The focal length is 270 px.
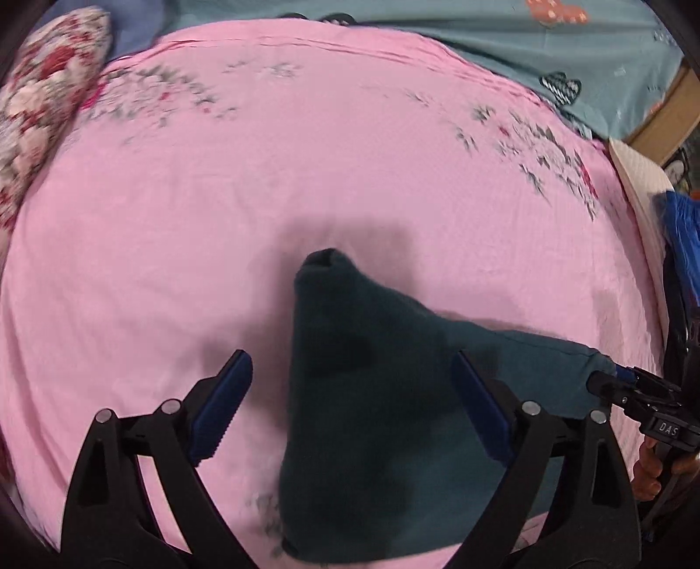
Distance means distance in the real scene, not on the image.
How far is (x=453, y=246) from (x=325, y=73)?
25.7 centimetres

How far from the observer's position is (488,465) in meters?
0.12

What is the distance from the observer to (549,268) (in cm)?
22.0

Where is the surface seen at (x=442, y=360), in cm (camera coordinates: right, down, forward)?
(4.9, 4.3, 13.4)

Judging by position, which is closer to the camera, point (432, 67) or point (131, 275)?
point (131, 275)

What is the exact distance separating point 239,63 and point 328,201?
0.26 meters

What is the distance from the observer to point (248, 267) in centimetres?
16.8

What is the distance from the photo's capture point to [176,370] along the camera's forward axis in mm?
135

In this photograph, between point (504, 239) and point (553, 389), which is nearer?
point (553, 389)

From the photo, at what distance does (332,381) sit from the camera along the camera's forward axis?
12.8cm

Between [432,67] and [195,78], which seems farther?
[432,67]

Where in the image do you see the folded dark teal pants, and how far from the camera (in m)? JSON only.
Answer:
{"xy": [362, 394], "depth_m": 0.126}

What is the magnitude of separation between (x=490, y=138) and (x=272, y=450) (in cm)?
38.7

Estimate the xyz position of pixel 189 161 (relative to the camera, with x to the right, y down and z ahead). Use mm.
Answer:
(-139, -102, 188)

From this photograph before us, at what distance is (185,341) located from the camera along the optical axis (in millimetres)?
143

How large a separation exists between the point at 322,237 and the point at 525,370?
0.17m

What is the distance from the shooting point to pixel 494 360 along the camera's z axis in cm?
13.9

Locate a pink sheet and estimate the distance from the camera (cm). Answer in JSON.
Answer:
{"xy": [350, 174], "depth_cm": 20.9}

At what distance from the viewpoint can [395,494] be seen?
10.8cm
